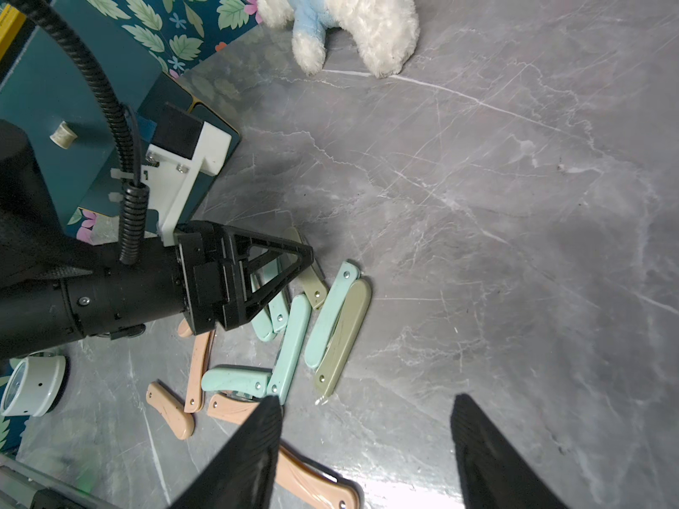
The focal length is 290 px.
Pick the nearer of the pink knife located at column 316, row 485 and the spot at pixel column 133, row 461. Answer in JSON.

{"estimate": "pink knife located at column 316, row 485"}

